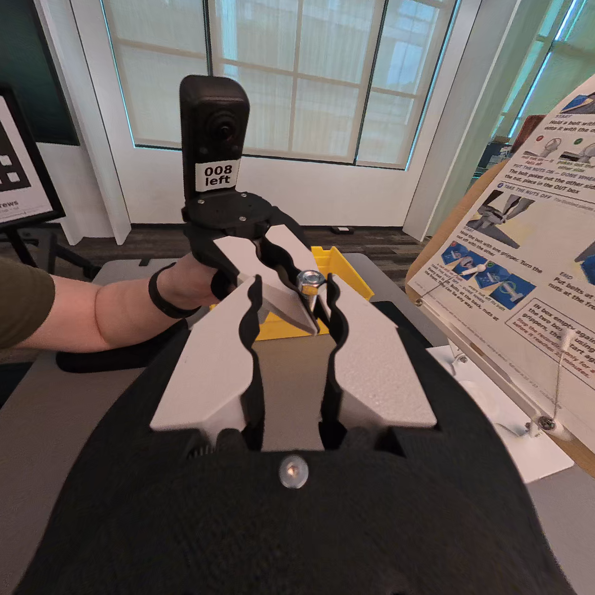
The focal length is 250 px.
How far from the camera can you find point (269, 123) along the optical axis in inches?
98.47

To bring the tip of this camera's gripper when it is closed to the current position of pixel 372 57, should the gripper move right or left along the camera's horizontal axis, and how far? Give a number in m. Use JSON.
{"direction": "right", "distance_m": 0.731}

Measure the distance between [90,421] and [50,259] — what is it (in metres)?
1.382

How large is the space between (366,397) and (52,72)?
4.976ft

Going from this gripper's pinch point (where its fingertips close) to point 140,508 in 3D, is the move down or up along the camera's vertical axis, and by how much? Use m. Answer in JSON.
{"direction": "down", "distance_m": 0.051}

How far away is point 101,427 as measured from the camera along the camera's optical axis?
62 mm

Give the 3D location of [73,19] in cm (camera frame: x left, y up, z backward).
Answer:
(155.9, 193.0, -173.6)

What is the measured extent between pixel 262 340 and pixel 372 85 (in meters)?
3.175

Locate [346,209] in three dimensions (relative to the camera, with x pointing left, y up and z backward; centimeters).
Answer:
(-61.8, 111.6, -316.1)

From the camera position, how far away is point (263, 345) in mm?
467

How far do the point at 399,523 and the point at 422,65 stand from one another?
3.726m

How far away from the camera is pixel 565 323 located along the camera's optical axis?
25.1 cm

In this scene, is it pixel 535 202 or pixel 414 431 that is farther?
pixel 535 202

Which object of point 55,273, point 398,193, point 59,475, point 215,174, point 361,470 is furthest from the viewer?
point 398,193

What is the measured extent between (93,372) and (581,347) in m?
0.607

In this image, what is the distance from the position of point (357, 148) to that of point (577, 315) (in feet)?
10.303

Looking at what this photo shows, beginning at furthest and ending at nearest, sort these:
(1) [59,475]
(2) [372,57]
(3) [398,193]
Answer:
(3) [398,193] > (2) [372,57] > (1) [59,475]

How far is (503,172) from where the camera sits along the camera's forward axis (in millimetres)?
335

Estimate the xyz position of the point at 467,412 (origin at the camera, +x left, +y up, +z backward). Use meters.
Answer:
(-0.044, -0.030, -0.065)

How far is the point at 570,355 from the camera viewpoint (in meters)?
0.242

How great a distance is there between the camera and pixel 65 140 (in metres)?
1.031

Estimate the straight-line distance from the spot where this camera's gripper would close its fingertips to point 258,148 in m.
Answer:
2.912

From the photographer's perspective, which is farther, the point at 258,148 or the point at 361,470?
the point at 258,148

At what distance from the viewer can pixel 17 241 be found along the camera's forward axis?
0.678 m

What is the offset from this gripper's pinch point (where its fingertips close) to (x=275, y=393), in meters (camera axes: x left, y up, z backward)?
(0.032, -0.162, -0.235)

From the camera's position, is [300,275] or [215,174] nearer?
[300,275]

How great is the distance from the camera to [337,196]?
3.031m
